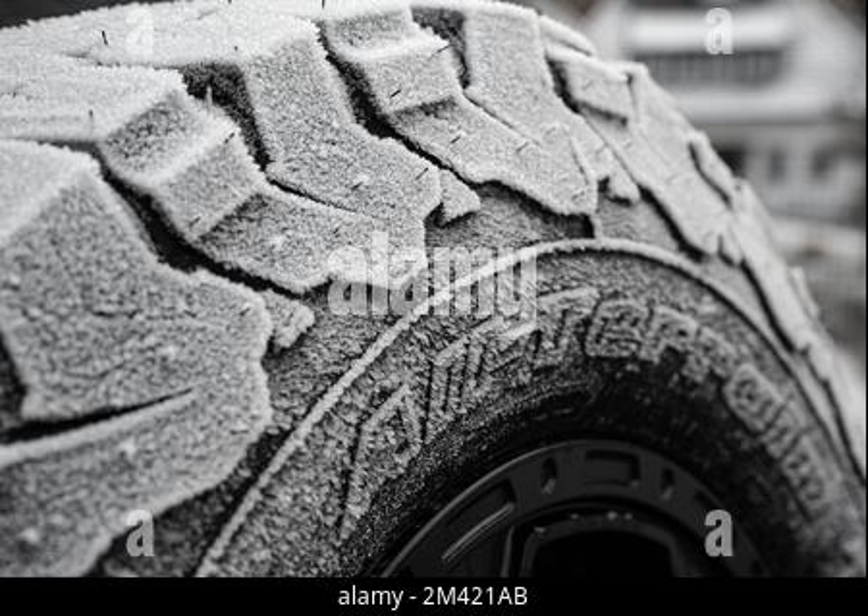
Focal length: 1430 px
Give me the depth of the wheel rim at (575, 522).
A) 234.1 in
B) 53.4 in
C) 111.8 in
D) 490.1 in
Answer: B) 53.4 in
